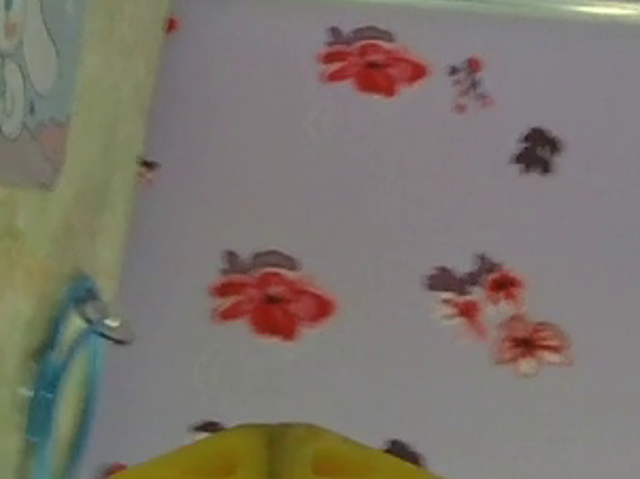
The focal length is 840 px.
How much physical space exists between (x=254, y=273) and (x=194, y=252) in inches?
2.41

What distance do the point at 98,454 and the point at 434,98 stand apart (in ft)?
1.571

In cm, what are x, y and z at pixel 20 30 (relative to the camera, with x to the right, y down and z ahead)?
(-8.1, -5.6, 21.6)

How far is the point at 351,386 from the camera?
2.543 feet

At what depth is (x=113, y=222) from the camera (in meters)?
0.680

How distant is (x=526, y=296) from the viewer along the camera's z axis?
81.3cm

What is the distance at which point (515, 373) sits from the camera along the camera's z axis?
0.789 metres

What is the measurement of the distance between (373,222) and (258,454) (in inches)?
29.44

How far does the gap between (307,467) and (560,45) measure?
89.6 centimetres

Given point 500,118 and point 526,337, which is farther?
point 500,118

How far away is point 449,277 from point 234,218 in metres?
0.214

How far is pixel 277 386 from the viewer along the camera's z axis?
770mm

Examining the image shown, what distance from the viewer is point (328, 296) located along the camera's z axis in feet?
2.629

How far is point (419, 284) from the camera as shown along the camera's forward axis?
81.1 cm

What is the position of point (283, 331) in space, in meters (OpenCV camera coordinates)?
(-0.035, 0.083, 0.787)

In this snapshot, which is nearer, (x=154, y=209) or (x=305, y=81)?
(x=154, y=209)

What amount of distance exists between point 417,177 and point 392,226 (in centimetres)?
6.0

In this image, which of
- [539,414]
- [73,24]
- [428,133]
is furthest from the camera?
[428,133]

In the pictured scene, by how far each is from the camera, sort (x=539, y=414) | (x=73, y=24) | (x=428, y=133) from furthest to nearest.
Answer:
(x=428, y=133) → (x=539, y=414) → (x=73, y=24)

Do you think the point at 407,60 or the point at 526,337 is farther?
the point at 407,60

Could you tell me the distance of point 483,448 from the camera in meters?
0.766

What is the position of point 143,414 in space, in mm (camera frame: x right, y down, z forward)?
(-158, 154, 753)

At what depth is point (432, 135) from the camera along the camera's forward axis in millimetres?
863
